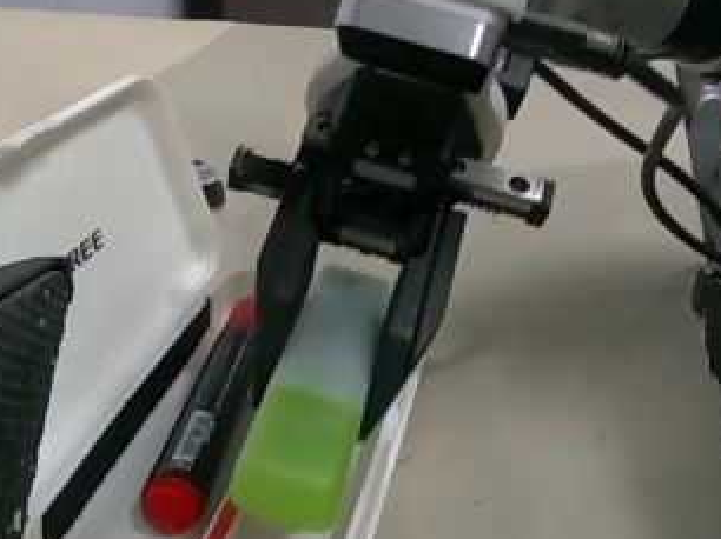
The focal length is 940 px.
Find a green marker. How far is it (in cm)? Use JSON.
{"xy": [305, 429], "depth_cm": 24.6}
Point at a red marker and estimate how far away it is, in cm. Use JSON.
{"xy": [201, 417], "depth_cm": 28.4}
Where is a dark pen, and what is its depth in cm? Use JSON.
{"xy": [123, 424], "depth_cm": 29.0}
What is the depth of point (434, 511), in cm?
26.6
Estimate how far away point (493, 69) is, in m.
0.258
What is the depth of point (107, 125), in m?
0.291
